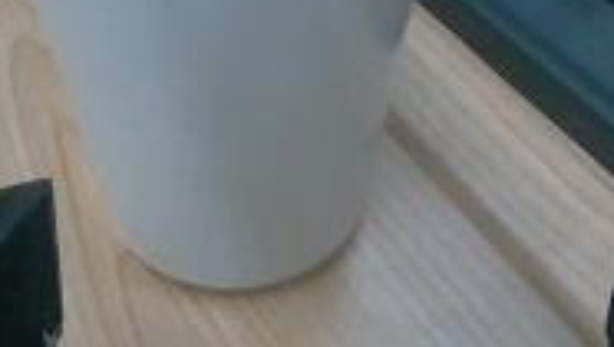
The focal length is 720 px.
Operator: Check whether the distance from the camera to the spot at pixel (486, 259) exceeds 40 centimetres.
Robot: No
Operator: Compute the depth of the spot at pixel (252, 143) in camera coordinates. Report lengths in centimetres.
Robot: 12.5
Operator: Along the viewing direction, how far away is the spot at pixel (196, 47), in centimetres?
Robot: 10.7
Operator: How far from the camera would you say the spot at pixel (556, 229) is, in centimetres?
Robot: 18.1
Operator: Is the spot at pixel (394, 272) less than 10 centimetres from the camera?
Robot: No
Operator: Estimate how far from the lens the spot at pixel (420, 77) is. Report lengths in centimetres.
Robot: 21.5
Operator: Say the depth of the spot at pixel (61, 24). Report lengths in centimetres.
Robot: 11.4
